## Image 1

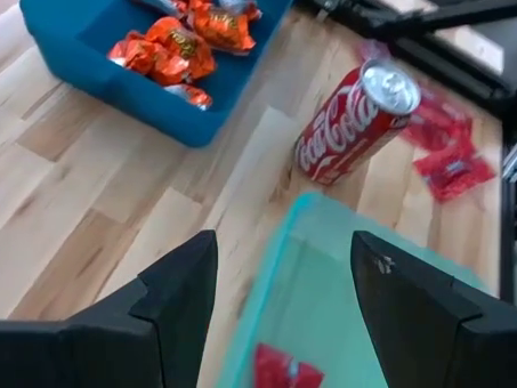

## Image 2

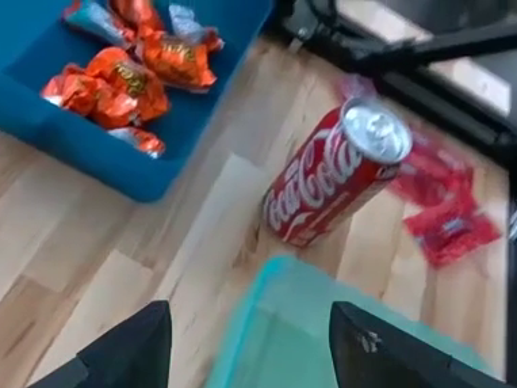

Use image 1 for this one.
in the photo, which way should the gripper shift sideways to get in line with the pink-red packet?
right
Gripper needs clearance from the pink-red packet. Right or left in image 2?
left
